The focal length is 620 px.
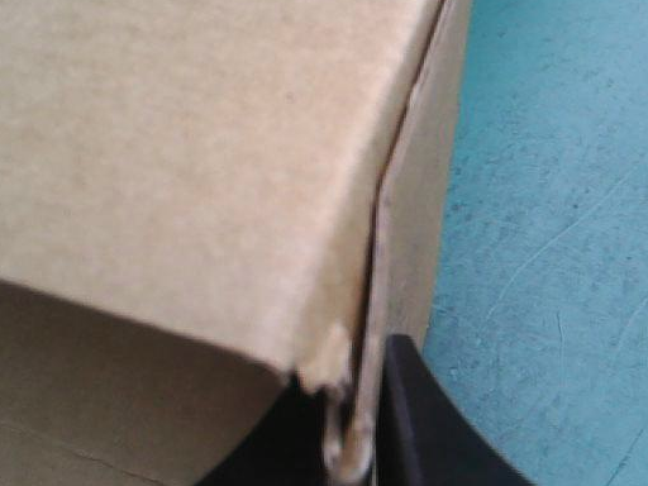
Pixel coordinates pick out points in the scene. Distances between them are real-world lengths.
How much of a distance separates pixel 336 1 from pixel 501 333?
0.181 metres

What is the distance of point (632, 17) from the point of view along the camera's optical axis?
1.020 feet

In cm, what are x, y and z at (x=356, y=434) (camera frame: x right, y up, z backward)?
(0.5, -2.8, -9.1)

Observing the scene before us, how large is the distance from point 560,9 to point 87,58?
28.4 centimetres

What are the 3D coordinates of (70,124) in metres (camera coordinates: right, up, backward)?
(-0.040, 0.019, -0.100)

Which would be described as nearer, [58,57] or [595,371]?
[58,57]

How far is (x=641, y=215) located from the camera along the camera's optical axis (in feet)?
0.883

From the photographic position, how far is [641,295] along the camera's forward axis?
256mm

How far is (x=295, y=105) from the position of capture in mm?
102

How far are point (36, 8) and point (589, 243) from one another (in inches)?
9.10

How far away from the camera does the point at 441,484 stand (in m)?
0.073

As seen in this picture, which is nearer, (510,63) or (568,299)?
(568,299)

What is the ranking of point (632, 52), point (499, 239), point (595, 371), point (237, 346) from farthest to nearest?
point (632, 52) → point (499, 239) → point (595, 371) → point (237, 346)

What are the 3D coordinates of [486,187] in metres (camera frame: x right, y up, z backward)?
(0.075, 0.026, -0.286)

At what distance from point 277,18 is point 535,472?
198mm

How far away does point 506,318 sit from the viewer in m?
0.261

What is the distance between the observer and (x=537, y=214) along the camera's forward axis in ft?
0.909

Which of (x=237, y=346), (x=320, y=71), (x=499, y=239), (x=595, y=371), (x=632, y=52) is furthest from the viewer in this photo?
(x=632, y=52)

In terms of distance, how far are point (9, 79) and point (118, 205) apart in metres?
0.033

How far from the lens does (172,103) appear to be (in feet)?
0.334

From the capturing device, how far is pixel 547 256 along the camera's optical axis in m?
0.269
